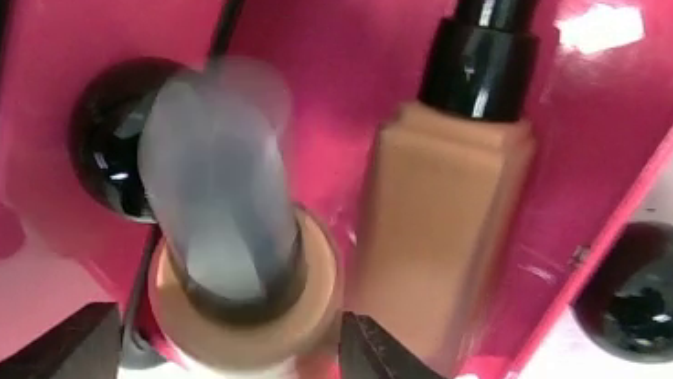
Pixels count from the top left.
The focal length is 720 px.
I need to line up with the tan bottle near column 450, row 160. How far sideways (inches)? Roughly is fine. 2 in right
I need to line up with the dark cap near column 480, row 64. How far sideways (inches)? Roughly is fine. 2 in right
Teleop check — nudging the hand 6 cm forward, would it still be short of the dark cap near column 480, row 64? no
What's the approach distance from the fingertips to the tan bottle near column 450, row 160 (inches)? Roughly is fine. approx. 1 in
